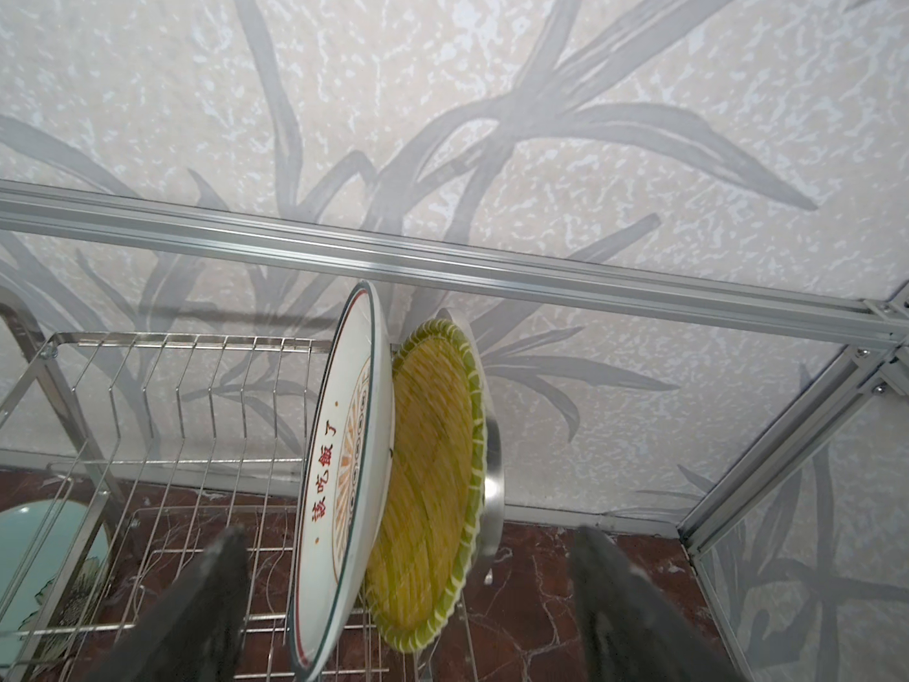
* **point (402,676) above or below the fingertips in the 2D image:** below
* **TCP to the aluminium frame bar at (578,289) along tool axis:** 12.1 inches
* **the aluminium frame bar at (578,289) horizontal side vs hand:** right
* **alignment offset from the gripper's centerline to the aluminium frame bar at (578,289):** right by 6.6 inches, down by 3.6 inches
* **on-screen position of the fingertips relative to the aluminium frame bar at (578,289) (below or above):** below
